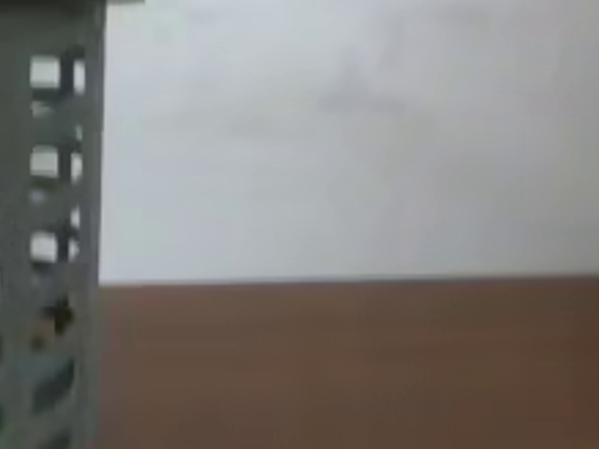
<question>Measure how far the spot at (299, 365) and the spot at (116, 198) are from each other. Answer in cm. Just the number.</question>
<answer>18.3</answer>
<question>Tell me if the spot at (480, 20) is beyond 100 cm from the camera.</question>
<answer>No.</answer>
<question>Depth check: which is nearer the camera, the spot at (299, 365) or the spot at (274, 283)?</question>
<answer>spot at (299, 365)</answer>
<question>How far do you reckon the spot at (274, 283) is from the spot at (480, 20)? Answer in cm. Just the number.</question>
<answer>22.7</answer>
<question>please estimate depth for the spot at (419, 299)
Answer in cm. Just the number.</question>
<answer>63.8</answer>
<question>Give me the depth of the spot at (116, 198). Answer in cm. Just the number.</question>
<answer>62.5</answer>
<question>Checking: how far is the spot at (417, 20) from my camera right now? Answer in cm. Just the number.</question>
<answer>60.6</answer>
